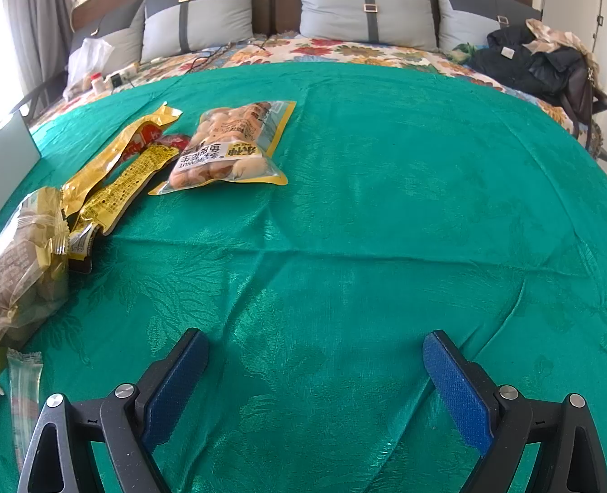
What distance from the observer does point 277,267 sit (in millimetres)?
138

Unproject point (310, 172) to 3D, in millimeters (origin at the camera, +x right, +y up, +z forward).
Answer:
(5, 51, 186)

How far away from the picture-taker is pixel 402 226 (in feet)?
0.50

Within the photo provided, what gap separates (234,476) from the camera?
0.08 meters

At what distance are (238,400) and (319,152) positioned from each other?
0.17 meters

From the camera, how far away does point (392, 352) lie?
0.355 ft

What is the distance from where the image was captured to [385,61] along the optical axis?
647 millimetres

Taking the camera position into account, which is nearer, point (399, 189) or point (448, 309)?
point (448, 309)

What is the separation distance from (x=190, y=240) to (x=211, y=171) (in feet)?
0.15

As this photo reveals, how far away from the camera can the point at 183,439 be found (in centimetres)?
8.7

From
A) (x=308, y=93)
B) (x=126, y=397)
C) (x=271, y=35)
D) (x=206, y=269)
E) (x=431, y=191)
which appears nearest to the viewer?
(x=126, y=397)

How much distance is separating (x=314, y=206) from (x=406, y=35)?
1.11m

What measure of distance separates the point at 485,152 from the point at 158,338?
0.936ft

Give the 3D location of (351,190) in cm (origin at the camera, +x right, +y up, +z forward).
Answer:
(3.0, 3.6, 17.3)

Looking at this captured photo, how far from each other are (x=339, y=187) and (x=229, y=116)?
4.23 inches

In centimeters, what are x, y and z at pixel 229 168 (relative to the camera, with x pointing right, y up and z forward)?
(-4.6, 4.8, 16.4)

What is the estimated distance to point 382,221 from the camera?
0.15 metres

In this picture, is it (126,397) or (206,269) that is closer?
(126,397)

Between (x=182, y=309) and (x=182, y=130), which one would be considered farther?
(x=182, y=130)

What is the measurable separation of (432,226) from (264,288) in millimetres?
101

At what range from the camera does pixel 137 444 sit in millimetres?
44

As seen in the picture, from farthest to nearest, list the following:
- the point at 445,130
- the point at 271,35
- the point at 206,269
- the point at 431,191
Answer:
1. the point at 271,35
2. the point at 445,130
3. the point at 431,191
4. the point at 206,269

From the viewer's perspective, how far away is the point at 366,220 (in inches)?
6.15
